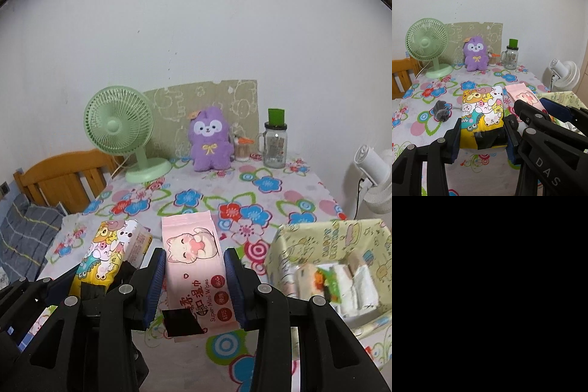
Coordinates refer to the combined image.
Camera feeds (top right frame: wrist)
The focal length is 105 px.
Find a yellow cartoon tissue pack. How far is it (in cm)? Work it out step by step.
Position in the image: (483, 111)
Edges: (461, 120), (504, 116)
Span in pixels = √((504 - 461)² + (120 - 116)²) = 43 px
Real span ≈ 4.4 cm
Depth = focal length · real span / span in pixels = 105 · 4.4 / 43 = 10.7 cm
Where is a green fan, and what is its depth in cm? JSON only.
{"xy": [427, 43], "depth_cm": 37.5}
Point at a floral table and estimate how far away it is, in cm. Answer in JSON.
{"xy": [416, 128], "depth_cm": 27.3}
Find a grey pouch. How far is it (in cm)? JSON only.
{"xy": [441, 113], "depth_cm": 28.6}
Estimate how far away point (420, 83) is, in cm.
48.5
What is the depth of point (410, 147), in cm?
6.1
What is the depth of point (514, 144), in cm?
6.7
